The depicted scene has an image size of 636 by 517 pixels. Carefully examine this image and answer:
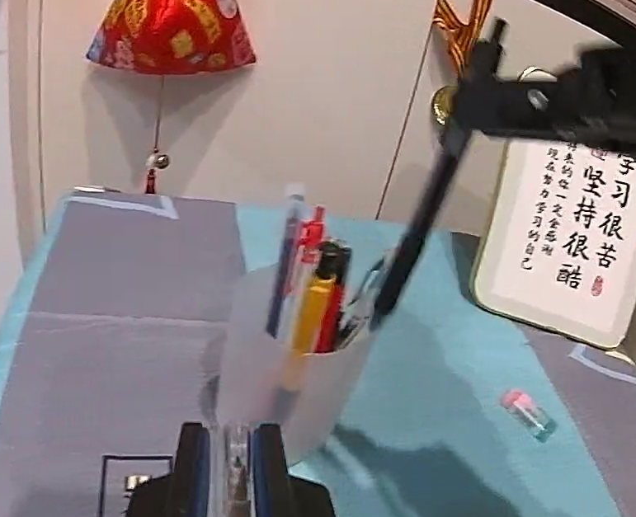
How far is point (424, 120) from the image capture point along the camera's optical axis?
2.392 feet

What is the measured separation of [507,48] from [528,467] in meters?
0.60

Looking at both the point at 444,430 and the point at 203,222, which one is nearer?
the point at 444,430

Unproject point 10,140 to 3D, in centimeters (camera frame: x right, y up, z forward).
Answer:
(-40.1, 16.9, 57.2)

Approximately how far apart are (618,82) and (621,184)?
0.43m

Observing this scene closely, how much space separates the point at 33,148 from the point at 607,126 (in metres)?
0.73

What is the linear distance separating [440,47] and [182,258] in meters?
0.49

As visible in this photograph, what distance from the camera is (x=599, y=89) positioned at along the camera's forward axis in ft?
0.33

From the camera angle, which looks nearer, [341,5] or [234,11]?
[234,11]

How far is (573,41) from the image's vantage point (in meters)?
0.68

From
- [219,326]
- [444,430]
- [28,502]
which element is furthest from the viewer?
[219,326]

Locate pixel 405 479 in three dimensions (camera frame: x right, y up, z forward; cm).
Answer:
(5.7, -13.3, 28.7)

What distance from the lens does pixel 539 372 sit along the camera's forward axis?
0.41m

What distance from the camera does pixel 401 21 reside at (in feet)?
2.10

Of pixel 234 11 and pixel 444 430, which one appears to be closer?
pixel 444 430

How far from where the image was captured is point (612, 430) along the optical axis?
37.2 cm

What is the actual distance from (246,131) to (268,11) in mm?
176

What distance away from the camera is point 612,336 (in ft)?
1.53

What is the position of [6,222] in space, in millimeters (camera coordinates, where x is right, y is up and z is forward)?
(-448, 63, 636)

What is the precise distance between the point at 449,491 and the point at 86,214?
1.274ft

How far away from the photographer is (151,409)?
0.28 m

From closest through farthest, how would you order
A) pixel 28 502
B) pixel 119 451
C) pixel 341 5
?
pixel 28 502 → pixel 119 451 → pixel 341 5

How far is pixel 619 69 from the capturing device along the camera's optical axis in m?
0.09
